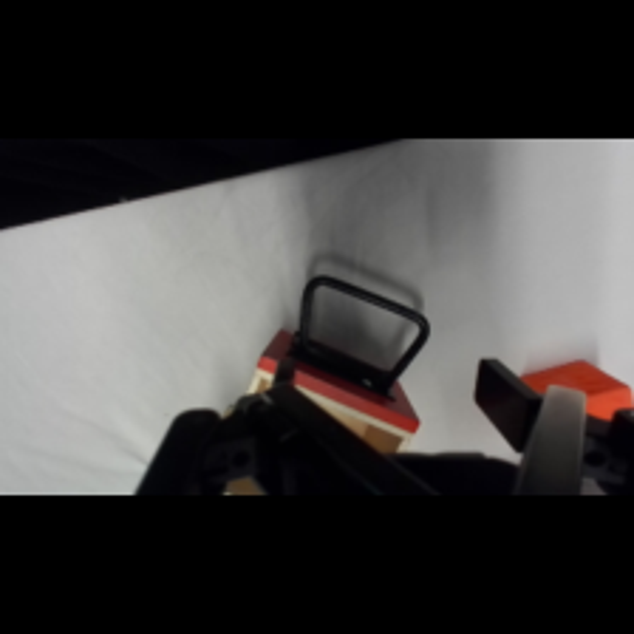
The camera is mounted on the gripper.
- From the camera, how far is the point at (199, 363) in m?
= 0.322
- The point at (196, 394) is how far from the camera in m?
= 0.330
- Give an estimate of the distance between the point at (196, 394) and the point at (199, 363). Give it in m.
= 0.033
- How much distance lies between the point at (176, 230) and the point at (108, 202), point to point in m?
= 0.066
- Estimate the real-world distance between the point at (329, 346) and the point at (587, 292). Give it in m.
= 0.218
- How much distance separates the camera from the point at (329, 346) in m?
= 0.308
